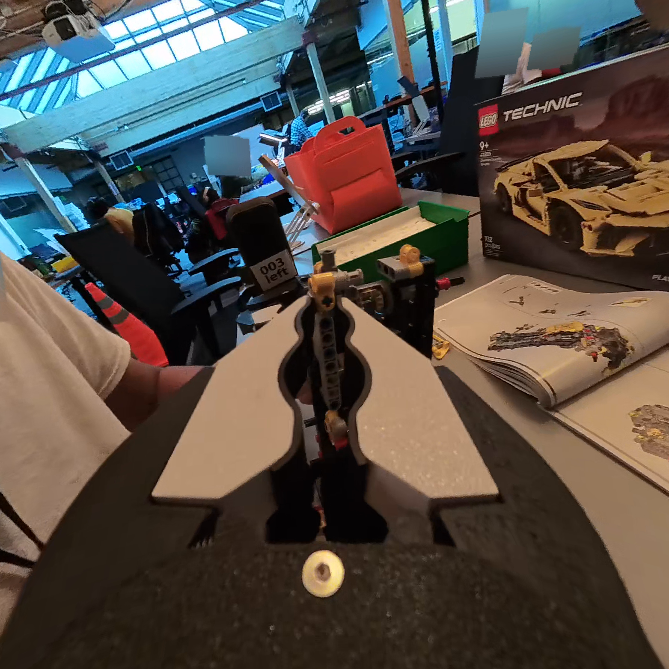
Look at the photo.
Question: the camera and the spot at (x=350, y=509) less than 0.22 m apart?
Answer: Yes.

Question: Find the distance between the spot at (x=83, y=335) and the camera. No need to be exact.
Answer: 39 cm.

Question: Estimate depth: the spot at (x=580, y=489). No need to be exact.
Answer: 28 cm.

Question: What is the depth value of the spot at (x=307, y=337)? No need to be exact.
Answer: 13 cm.

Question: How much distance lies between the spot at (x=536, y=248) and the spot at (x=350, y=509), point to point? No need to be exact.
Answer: 56 cm.

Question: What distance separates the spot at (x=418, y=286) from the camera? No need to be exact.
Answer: 18 cm.

